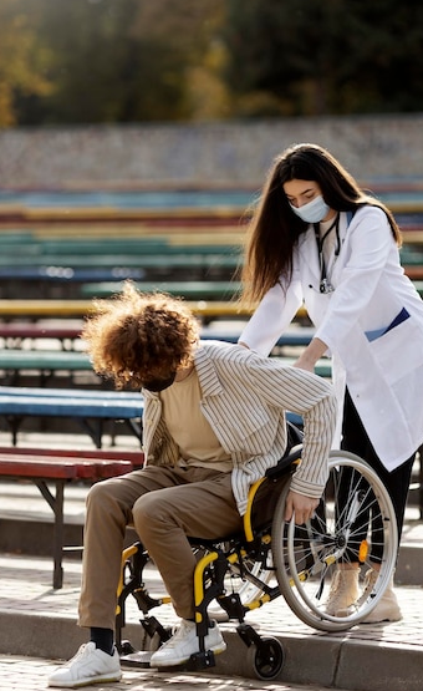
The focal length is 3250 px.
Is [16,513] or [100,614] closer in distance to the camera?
[100,614]

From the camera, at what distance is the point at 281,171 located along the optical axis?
37.3 feet

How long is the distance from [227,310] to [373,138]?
27964mm

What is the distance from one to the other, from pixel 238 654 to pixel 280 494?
2.08 ft

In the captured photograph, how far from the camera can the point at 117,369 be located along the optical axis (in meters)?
10.4

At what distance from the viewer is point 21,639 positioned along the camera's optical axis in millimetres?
11861

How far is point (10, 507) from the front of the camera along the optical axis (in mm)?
16396

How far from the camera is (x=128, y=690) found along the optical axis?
1036cm

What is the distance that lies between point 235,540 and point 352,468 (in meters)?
0.77

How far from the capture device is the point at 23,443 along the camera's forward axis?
1951cm

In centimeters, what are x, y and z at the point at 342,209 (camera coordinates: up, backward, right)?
(47, -1137, 46)

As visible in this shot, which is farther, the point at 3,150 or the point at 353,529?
the point at 3,150

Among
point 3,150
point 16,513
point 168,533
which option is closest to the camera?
point 168,533

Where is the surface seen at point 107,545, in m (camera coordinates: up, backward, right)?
(-0.64, -10.36, -0.33)

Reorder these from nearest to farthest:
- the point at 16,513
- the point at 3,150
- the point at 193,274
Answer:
the point at 16,513
the point at 193,274
the point at 3,150

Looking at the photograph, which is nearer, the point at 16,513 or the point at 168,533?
the point at 168,533

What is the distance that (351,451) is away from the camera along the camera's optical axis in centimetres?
1159

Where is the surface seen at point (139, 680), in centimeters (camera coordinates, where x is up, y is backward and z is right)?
(-110, -1068, -24)

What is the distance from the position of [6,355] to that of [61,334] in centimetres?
131

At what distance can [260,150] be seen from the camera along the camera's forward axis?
5175 centimetres

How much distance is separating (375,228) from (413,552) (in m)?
2.45

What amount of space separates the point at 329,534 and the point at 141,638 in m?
0.84

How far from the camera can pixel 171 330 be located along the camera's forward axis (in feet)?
34.0
